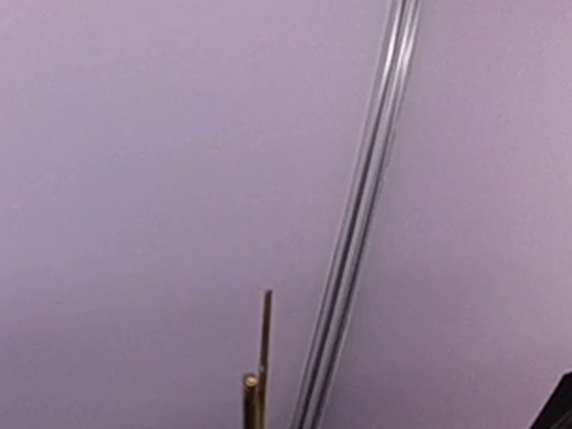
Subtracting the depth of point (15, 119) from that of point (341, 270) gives 0.420 m.
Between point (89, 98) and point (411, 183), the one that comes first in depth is point (89, 98).
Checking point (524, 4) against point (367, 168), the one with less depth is point (524, 4).
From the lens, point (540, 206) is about 0.740 m away.
